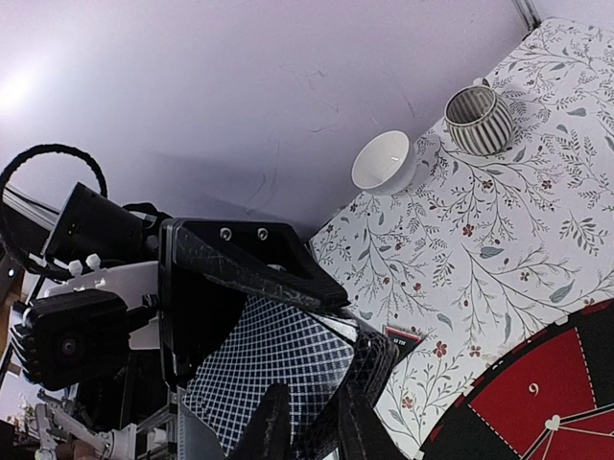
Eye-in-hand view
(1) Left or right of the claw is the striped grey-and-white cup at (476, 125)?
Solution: right
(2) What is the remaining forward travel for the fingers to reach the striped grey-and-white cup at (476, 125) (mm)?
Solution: 344 millimetres
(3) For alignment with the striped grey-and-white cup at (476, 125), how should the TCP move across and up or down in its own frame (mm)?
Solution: right 225 millimetres, up 49 millimetres
